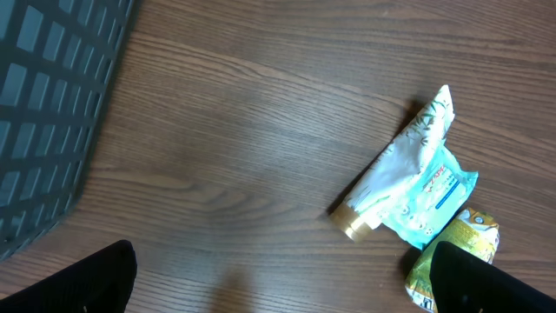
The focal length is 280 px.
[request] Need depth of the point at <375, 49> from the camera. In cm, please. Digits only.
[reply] 36.2
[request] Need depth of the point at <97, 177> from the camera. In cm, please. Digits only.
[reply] 33.9
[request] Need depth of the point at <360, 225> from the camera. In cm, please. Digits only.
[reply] 32.0
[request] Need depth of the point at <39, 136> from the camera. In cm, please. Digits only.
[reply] 21.8
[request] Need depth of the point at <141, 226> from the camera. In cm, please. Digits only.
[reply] 34.6
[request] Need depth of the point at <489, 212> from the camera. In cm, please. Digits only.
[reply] 38.6
